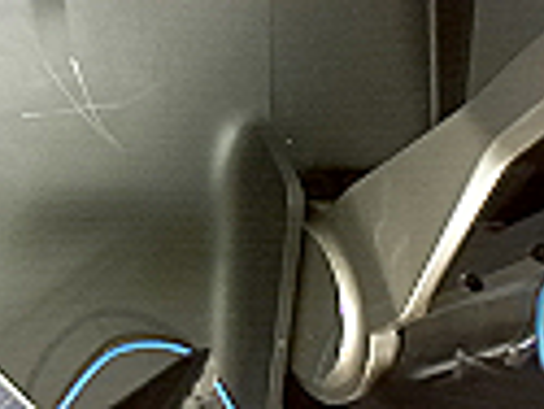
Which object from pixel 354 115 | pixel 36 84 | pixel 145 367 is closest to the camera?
pixel 36 84

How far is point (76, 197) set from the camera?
0.22m

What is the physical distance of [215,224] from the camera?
10.33 inches

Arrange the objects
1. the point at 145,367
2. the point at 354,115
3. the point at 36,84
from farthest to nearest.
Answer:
the point at 354,115 > the point at 145,367 > the point at 36,84

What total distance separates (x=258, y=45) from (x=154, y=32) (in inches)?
2.66

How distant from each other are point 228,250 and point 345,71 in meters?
0.18

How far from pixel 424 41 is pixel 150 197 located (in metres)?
0.29

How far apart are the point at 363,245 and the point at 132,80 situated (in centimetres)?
16.3

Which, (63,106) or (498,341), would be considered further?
(498,341)

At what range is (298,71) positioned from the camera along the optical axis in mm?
311

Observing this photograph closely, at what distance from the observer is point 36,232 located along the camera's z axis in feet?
0.70

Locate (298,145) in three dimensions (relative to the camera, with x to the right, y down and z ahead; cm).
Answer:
(2.1, -4.8, 32.1)

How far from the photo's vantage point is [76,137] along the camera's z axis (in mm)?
217

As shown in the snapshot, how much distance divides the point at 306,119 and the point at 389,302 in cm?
17.0

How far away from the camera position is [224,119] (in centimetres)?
25.5

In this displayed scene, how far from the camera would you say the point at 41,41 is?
201mm

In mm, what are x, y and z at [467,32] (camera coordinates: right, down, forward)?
(172, -151, 355)

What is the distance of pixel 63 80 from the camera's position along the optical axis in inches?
8.24

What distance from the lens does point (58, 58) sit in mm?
206

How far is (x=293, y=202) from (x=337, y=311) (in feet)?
0.23

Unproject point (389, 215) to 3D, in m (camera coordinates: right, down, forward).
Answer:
(0.061, 0.006, 0.207)

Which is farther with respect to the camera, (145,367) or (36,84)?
(145,367)

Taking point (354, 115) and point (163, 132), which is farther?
point (354, 115)
